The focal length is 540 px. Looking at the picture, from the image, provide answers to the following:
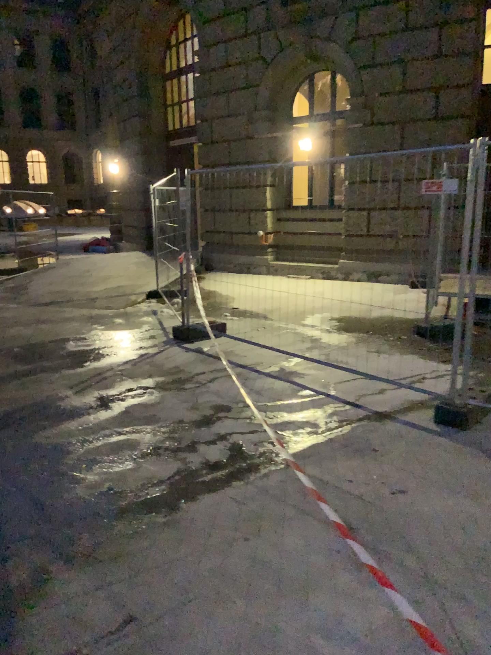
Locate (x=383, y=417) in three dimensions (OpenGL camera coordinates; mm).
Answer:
(1019, -708, -3982)

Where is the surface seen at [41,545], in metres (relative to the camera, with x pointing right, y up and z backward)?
(-0.93, -1.03, -2.49)

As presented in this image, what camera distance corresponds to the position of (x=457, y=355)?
388cm

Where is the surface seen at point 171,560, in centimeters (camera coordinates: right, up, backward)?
(-32, -105, -239)

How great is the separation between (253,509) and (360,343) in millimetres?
2286

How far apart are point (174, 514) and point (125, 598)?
24.6 inches

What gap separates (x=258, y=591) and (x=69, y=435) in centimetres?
200

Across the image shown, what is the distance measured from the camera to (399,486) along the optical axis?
3020mm

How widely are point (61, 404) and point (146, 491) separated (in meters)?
1.61

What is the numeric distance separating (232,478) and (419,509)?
1.03 metres

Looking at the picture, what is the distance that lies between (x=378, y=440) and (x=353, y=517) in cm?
98

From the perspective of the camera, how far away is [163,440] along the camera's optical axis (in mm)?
3641

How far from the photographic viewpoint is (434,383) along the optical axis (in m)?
4.16

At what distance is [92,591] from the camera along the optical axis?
2195mm

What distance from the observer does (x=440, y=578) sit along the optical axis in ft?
7.43

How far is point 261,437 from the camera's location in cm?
368

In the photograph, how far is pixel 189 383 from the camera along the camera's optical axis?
15.4 feet

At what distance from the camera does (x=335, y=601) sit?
2137 mm
